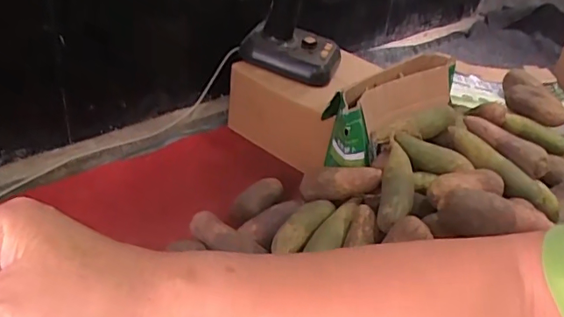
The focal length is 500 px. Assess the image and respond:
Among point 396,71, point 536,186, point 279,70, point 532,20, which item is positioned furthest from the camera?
point 532,20

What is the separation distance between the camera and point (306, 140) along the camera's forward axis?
1.19 m

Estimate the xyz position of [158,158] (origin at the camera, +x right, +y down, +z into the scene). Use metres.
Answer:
(-0.286, -0.001, 1.154)

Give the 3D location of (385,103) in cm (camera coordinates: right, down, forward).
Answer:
(22.9, -12.1, 110.7)

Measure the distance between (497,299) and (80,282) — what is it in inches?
7.48

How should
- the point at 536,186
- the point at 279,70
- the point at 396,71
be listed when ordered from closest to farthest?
the point at 536,186 < the point at 396,71 < the point at 279,70

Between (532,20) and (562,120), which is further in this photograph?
(532,20)

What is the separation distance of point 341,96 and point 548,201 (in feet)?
1.57

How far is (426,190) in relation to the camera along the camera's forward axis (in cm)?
95.3

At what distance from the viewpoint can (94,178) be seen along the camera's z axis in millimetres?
1029

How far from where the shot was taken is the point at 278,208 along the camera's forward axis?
3.130ft

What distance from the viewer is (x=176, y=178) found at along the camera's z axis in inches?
45.24

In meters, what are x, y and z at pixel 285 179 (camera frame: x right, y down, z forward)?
(0.010, 0.052, 1.259)

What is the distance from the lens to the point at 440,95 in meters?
1.25

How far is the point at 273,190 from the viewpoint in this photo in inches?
41.59

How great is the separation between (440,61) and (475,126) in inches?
9.79

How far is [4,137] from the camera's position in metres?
1.04

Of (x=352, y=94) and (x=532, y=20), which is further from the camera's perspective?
(x=532, y=20)

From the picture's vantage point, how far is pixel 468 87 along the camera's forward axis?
4.633ft

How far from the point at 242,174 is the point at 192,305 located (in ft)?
3.29

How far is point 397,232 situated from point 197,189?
1.728 ft

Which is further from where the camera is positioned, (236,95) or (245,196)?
(236,95)

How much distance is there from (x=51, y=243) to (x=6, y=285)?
0.02m
